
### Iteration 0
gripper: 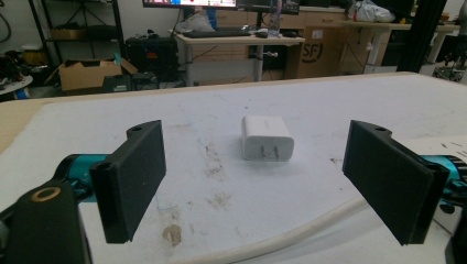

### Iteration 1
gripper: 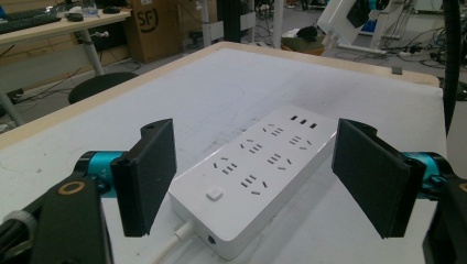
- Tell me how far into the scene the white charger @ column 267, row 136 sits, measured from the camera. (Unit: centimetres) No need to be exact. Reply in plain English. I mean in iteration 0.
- Estimated at 22 cm.
